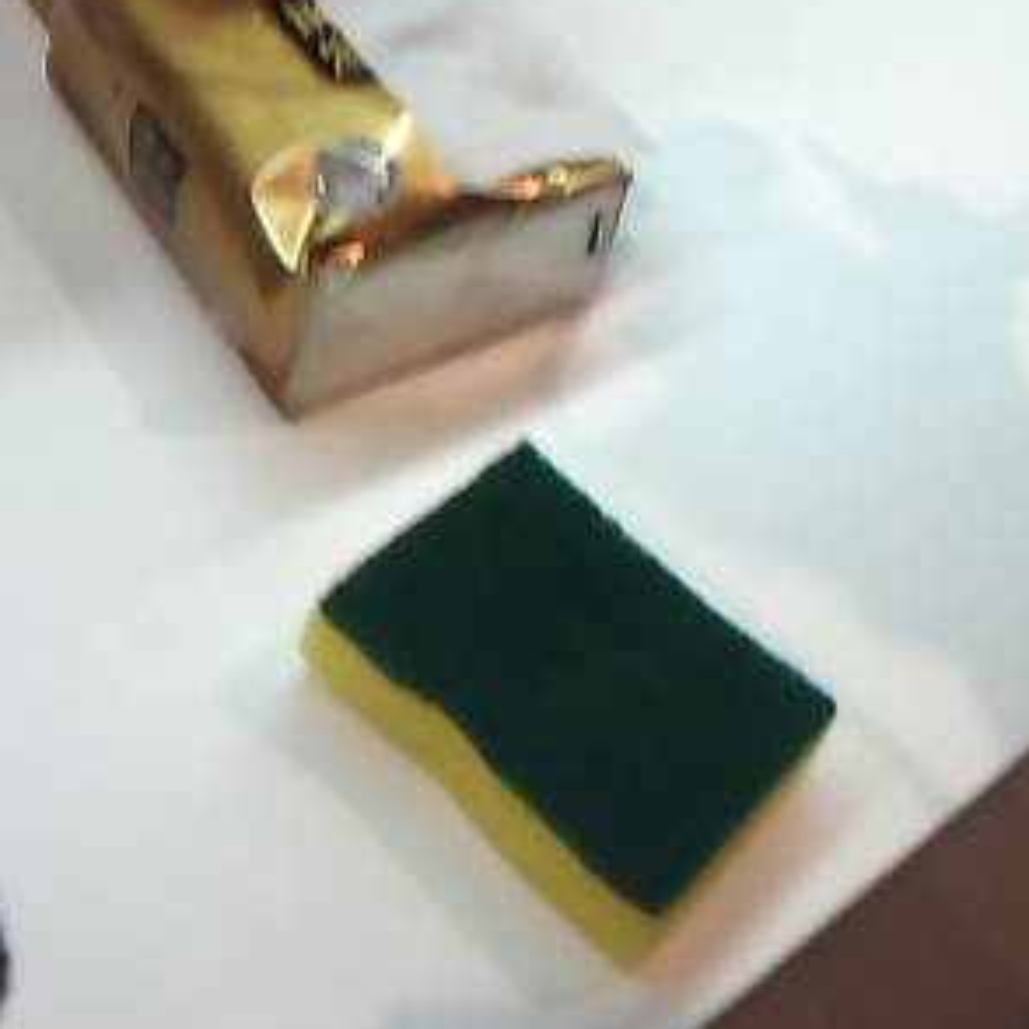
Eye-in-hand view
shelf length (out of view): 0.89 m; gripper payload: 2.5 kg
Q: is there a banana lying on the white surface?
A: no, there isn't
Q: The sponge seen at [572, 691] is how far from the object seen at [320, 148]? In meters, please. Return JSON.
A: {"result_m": 0.146}
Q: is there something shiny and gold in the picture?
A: yes, there is
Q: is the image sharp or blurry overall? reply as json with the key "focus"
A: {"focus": "blurry"}
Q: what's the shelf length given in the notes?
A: 0.89 m
